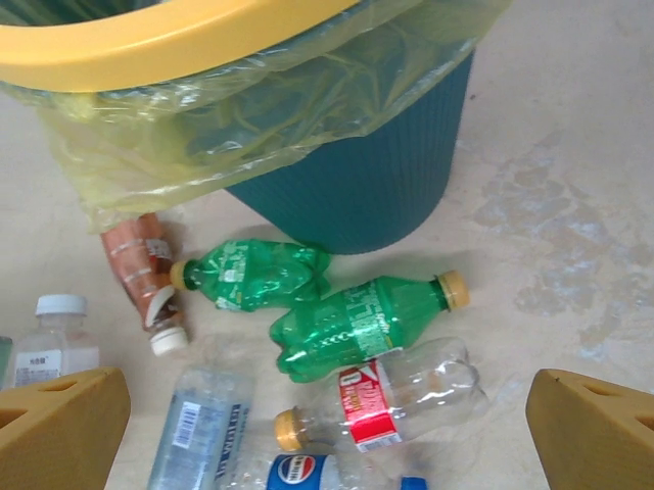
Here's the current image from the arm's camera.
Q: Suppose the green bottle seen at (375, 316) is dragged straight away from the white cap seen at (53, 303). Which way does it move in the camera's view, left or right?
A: right
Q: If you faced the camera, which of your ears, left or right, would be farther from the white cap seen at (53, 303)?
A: left
